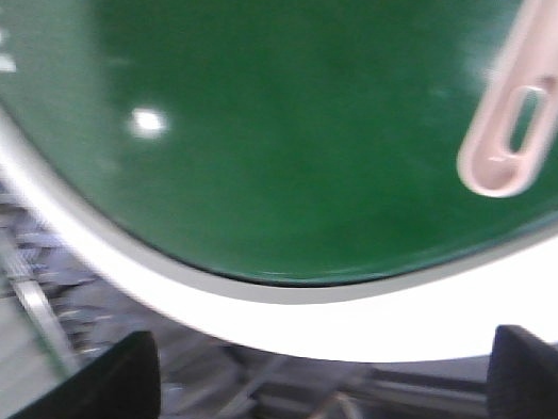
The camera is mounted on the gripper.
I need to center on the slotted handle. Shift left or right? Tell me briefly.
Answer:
Right!
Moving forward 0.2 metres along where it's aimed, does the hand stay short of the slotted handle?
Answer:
no
